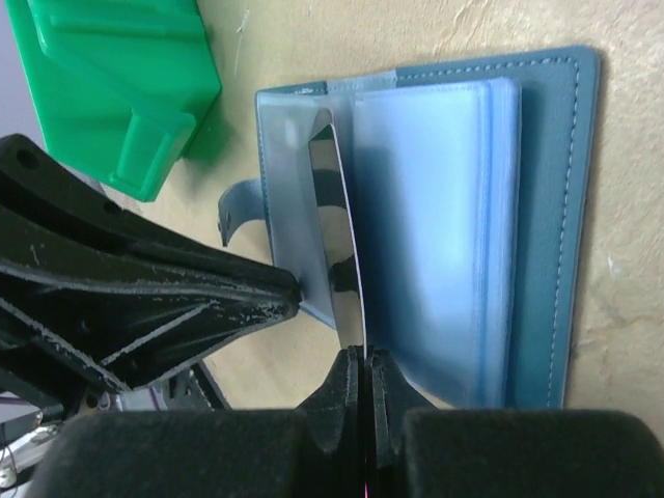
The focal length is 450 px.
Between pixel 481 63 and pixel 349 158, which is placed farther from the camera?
pixel 349 158

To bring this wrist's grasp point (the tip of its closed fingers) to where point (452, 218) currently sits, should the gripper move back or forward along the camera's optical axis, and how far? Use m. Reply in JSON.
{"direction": "back", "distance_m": 0.024}

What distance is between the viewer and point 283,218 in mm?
206

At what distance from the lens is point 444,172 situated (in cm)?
12.3

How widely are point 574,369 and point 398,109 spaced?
88 mm

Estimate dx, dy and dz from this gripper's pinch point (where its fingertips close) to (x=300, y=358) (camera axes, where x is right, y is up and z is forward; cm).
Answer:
(-2.9, -3.1, 9.8)

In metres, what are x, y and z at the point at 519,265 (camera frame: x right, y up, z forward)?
(0.049, -0.004, 0.114)

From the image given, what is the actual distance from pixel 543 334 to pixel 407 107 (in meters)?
0.07

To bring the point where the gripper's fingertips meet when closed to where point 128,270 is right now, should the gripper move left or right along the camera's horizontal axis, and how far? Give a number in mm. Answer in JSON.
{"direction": "left", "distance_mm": 86}

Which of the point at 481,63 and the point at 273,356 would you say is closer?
the point at 481,63

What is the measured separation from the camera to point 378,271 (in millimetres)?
157

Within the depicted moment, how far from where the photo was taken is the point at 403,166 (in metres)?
0.14

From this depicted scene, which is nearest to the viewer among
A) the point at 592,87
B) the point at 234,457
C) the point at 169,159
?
the point at 234,457

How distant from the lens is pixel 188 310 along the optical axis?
18.9 cm

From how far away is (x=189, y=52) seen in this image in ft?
0.82

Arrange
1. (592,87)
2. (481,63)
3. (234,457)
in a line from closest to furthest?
(234,457) < (592,87) < (481,63)

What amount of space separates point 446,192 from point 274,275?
0.10m

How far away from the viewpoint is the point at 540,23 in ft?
0.33

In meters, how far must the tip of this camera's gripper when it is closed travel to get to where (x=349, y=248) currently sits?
0.03

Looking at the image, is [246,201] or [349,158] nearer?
[349,158]

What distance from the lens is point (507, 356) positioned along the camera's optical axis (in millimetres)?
122

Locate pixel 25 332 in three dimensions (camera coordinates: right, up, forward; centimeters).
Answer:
(-10.6, -2.9, 16.5)

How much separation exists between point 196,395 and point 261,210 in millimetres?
272

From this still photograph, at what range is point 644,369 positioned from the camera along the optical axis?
0.315 ft

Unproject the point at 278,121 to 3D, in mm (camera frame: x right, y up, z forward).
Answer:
(-22, 53, 192)

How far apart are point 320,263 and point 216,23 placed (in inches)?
6.04

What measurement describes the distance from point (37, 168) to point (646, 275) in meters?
0.20
